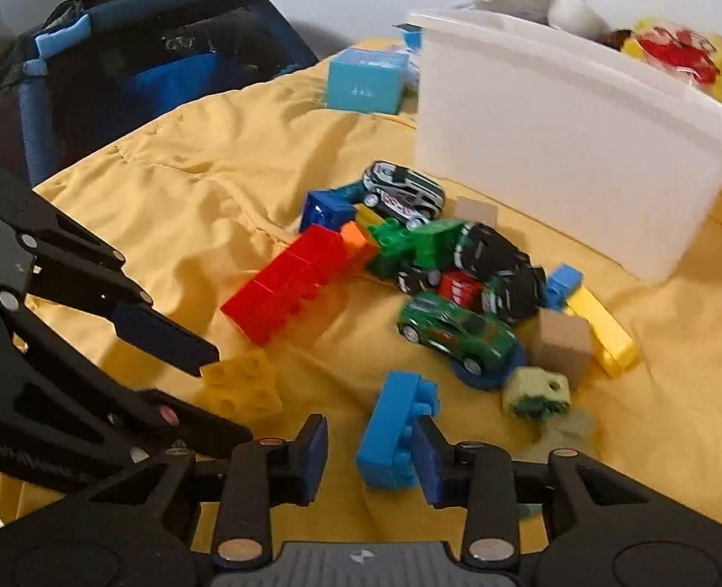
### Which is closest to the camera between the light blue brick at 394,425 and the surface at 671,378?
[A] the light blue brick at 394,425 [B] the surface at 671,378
[A]

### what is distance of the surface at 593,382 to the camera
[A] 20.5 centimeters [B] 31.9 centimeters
[A]

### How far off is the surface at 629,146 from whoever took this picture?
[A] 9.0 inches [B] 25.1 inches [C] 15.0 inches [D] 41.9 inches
[A]

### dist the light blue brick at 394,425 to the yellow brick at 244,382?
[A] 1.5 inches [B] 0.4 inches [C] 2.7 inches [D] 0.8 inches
[C]

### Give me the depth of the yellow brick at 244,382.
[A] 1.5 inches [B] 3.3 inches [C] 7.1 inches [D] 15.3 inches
[C]

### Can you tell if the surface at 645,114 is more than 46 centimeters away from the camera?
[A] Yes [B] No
[B]

